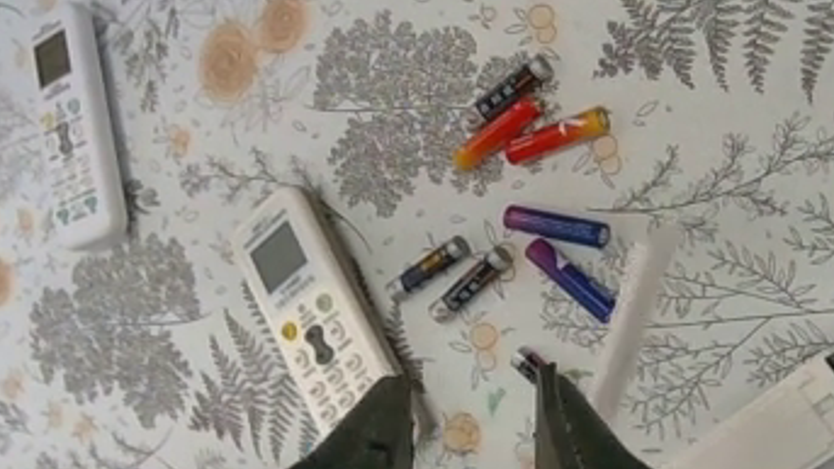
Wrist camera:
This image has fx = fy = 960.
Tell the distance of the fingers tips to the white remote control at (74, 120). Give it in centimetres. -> 43.4
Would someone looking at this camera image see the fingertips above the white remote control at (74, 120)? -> no
